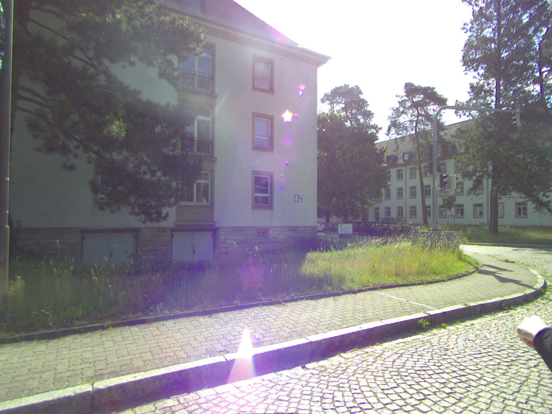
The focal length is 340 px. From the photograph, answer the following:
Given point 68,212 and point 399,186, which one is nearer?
point 68,212

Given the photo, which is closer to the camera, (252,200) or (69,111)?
(69,111)

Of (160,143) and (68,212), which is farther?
(68,212)

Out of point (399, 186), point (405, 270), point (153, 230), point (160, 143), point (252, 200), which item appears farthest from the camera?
point (399, 186)

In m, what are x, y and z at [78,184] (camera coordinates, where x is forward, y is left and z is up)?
(15.86, 9.25, 0.99)

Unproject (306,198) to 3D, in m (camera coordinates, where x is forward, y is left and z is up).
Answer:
(22.63, -2.01, 0.56)

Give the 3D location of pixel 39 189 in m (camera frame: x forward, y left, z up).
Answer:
(15.11, 10.54, 0.76)

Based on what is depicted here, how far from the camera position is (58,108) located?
684 cm

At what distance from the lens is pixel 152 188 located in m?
10.3

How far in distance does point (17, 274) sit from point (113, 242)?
10434 millimetres

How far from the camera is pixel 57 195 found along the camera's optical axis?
15471mm

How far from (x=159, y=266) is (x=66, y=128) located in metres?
3.73

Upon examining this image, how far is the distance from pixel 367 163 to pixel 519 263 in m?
23.7

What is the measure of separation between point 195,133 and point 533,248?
18557 mm

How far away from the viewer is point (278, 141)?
21.6m

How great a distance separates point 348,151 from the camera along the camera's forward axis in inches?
1329

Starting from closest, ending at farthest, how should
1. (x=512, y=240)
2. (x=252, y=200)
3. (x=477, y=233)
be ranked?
(x=252, y=200) → (x=512, y=240) → (x=477, y=233)

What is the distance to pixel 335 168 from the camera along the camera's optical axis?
116 feet

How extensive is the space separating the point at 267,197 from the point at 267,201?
26cm

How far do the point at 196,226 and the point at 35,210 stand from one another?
7412mm

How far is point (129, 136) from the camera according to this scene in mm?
8785

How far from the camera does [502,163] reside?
26.1 metres

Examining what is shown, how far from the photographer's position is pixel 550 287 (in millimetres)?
8113
